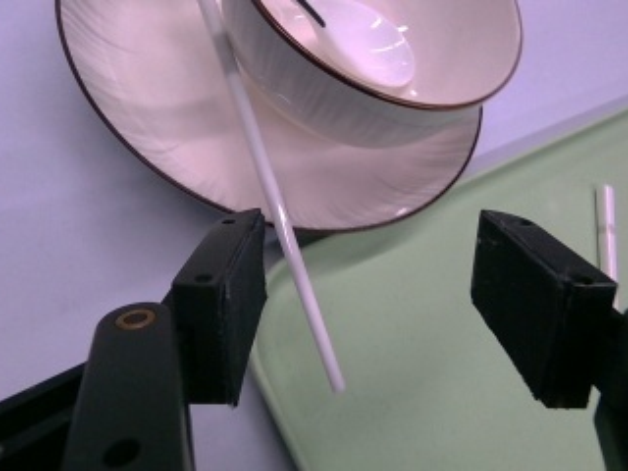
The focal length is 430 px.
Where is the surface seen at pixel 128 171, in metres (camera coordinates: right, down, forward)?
(-0.073, -0.025, 0.170)

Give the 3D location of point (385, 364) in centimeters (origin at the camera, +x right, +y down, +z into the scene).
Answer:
(3.0, 5.3, 17.4)

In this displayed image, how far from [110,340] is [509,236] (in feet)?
0.250

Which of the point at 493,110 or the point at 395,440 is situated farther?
the point at 493,110

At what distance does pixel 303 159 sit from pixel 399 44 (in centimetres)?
7.0

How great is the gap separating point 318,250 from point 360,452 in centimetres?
7.8

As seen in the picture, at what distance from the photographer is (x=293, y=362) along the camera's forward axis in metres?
0.162

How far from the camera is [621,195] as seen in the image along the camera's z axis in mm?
258

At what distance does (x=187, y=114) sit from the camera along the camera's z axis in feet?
0.587

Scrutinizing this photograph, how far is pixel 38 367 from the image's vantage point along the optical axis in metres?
0.141

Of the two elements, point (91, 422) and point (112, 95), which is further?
point (112, 95)

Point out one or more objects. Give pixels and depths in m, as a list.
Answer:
- white chopstick (279, 214): 0.144 m

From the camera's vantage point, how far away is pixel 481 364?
0.188m

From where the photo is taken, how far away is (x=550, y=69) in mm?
283

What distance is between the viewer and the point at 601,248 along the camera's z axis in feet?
0.774

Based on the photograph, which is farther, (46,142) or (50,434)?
(46,142)

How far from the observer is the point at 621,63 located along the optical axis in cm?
31.4

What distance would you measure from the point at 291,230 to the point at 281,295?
35 millimetres
